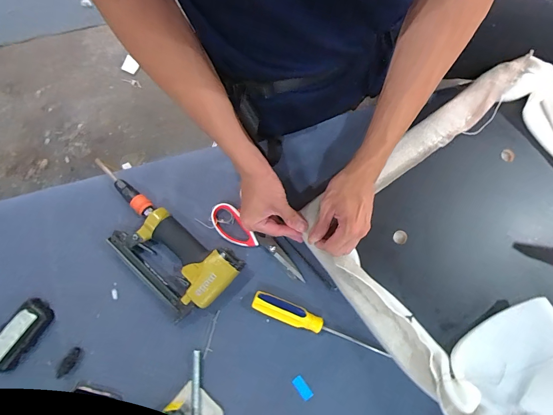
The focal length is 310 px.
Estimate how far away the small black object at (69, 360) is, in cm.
49.1
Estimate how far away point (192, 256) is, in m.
0.493
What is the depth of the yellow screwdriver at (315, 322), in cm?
49.3
